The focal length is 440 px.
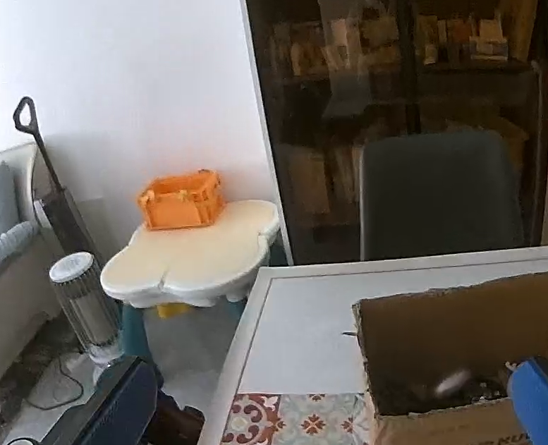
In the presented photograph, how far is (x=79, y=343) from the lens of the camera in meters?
1.872

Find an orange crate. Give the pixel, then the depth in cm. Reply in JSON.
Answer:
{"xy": [181, 198], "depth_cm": 155.8}

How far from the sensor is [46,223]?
1770 millimetres

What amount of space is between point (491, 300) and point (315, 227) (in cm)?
104.6

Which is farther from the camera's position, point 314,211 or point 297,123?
point 314,211

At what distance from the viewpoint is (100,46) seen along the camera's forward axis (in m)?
1.595

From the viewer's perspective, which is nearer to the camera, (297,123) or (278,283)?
(278,283)

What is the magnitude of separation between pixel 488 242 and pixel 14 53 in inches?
82.04

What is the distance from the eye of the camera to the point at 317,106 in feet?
4.152

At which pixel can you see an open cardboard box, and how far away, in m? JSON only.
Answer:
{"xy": [481, 413], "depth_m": 0.276}

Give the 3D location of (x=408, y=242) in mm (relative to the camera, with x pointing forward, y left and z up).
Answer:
(988, -317, -46)

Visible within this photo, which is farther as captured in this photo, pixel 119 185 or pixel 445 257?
pixel 119 185

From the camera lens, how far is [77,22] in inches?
61.62

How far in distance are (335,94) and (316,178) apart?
28.8 centimetres

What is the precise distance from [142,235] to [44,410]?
86.7cm

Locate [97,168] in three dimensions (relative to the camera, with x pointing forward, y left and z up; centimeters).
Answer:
(184.5, 80.4, 24.6)

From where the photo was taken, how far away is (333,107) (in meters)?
1.260

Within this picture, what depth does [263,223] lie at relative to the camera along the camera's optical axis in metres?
1.529

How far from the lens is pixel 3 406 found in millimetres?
1545
